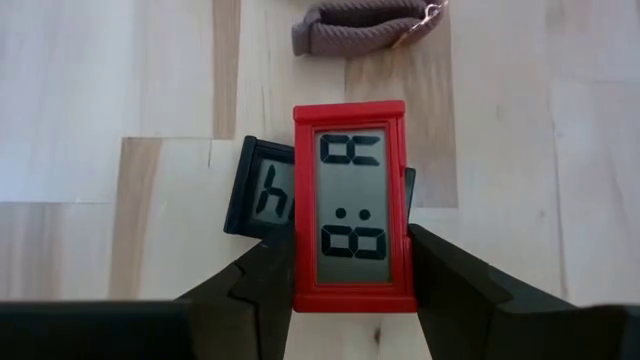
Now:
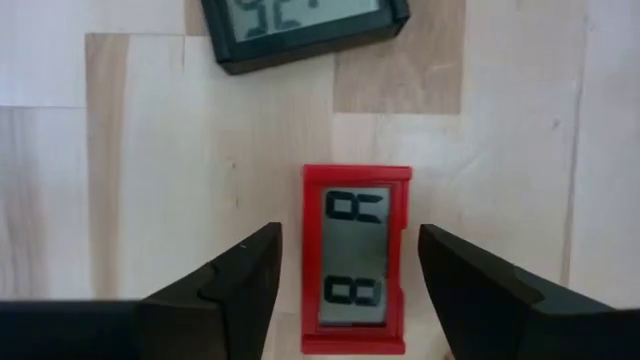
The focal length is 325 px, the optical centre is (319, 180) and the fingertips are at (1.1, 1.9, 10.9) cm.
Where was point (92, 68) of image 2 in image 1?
[125, 168]
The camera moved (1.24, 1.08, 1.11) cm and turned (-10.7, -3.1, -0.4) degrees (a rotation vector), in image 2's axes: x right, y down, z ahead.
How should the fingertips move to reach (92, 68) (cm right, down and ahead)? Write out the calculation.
Same point in image 1: (125, 168)
Lens distortion: small
With the camera's turn undone = (125, 168) rotated by (10.7, 3.1, 0.4) degrees = (144, 106)
Disparity in x = 144 − 92 = 52 px
Pixels from centre = 144 − 319 = -175 px
Depth = (focal length × move right − pixels from centre × move ahead) / disparity = (325 × 1.24 − (-175) × 1.11) / 52 = (403 − (-194.25)) / 52 = 597.25 / 52 = 11.5 cm
Right of the camera = (x − centre x) × depth / focal length = (92 − 319) × 11.5 / 325 = -8.0 cm
Down from the camera = (y − centre y) × depth / focal length = (68 − 180) × 11.5 / 325 = -4.0 cm
Offset = (right, down, depth) − fingertips = (-8.0, -4.0, 11.5) − (1.1, 1.9, 10.9) = (-9.1, -5.9, 0.6) cm
Between the fingers? no
